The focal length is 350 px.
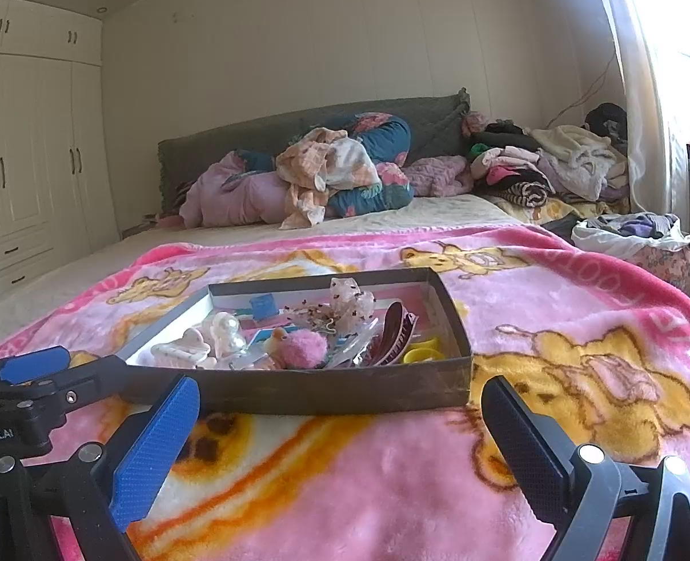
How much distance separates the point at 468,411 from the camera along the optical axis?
21.9 cm

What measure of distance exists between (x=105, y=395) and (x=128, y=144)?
3071 mm

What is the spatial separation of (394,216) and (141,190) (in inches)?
91.57

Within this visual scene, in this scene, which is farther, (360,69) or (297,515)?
(360,69)

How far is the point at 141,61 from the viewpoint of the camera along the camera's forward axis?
2.151 meters

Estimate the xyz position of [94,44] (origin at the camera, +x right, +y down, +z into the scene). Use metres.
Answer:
(-2.265, -2.150, 2.014)

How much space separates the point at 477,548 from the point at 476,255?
0.532m

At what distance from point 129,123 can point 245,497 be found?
10.266 feet

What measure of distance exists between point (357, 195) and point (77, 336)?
3.521 feet

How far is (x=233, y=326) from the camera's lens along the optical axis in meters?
0.318

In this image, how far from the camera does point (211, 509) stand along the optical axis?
164 mm

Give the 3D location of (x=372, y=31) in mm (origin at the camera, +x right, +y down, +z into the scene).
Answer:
(196, -1709, 1969)

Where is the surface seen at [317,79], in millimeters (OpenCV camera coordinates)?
(-182, -1374, 2121)

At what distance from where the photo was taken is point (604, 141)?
1382 mm

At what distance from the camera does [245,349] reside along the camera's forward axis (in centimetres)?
32.5

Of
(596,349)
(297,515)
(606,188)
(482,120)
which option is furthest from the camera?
(482,120)

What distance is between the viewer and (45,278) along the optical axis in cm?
98.5

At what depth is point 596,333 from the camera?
27.9 centimetres

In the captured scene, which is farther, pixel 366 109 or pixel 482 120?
pixel 366 109

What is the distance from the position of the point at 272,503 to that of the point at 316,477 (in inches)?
1.24

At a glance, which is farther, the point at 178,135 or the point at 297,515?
the point at 178,135

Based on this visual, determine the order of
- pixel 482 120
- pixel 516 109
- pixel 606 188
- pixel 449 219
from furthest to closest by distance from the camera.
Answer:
pixel 516 109 → pixel 482 120 → pixel 606 188 → pixel 449 219

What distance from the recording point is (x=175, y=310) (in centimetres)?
38.3
